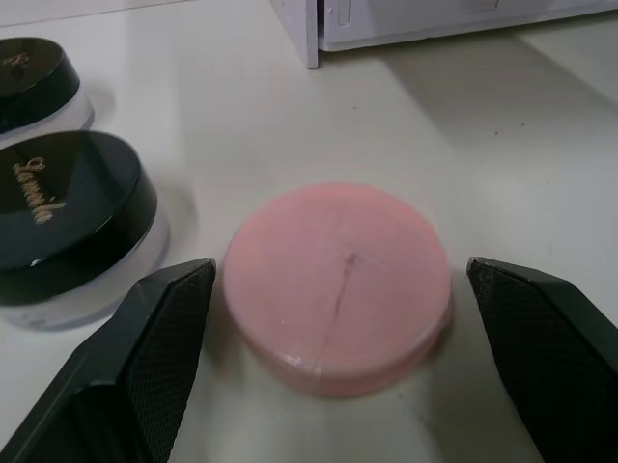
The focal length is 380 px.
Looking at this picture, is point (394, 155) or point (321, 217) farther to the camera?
point (394, 155)

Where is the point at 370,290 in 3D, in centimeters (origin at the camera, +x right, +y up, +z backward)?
(1.5, -1.4, -8.7)

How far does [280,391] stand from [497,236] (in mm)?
74

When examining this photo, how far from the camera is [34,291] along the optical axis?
8.3 centimetres

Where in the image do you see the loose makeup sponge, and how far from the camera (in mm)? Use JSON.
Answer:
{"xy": [338, 285], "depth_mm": 88}

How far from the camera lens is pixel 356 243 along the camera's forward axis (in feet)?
0.310

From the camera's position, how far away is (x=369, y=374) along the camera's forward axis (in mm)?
78

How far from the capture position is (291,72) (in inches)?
7.14

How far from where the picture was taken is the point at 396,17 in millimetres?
166

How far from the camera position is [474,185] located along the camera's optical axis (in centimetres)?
12.4

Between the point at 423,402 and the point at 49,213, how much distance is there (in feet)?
0.314

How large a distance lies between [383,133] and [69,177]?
107mm

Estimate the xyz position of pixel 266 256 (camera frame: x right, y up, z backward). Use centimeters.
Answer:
(-1.0, -0.6, -9.4)

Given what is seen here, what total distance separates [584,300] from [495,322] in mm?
19

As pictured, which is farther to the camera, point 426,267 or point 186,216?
point 186,216

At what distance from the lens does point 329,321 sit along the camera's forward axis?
82 millimetres

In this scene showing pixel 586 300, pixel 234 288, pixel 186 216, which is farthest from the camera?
pixel 186 216

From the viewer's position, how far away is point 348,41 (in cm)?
16.8
